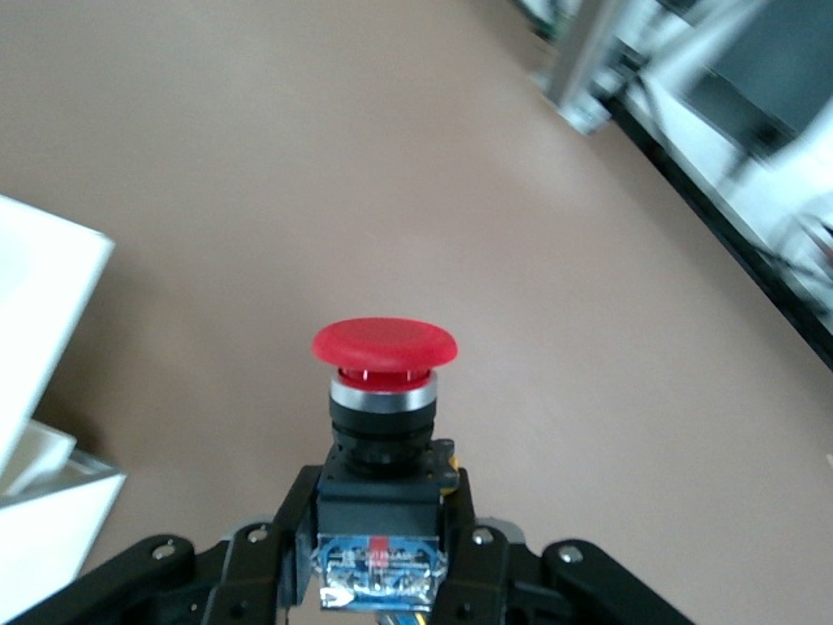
Query: Width of the red cap at (x=388, y=354) greater than 17mm? Write 1 for yes and 0 for no.
Result: 1
Query: How far away from the viewer does the red cap at (x=388, y=354) sit? Give it in mm. Roughly is fine.
Result: 131mm
